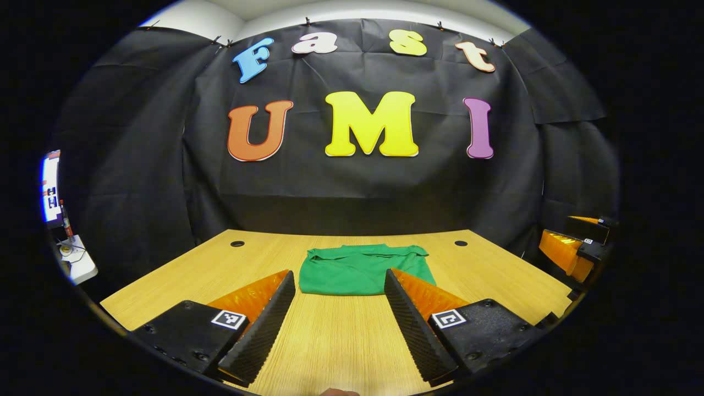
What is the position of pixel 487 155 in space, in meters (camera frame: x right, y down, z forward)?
(0.603, -0.223, 0.585)

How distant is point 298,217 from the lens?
2.149ft

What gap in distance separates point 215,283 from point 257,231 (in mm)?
382

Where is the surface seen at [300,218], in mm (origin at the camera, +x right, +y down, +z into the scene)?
(-194, 80, 656)

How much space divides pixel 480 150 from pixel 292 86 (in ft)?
2.863

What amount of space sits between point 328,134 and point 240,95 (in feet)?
1.729

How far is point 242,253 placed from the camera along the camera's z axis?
1.522 feet

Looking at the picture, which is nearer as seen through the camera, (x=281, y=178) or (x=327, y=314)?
(x=327, y=314)

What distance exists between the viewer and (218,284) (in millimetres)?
291

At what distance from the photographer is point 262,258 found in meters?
0.457

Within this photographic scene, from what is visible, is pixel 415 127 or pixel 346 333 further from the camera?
pixel 415 127

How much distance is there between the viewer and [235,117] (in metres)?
0.585

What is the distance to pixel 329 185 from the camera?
0.642 metres

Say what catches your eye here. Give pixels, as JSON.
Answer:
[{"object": "table", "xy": [494, 269]}]

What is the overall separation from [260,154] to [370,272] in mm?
618

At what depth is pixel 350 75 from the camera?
575mm

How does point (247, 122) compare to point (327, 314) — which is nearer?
point (327, 314)

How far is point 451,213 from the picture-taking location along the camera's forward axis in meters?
0.669
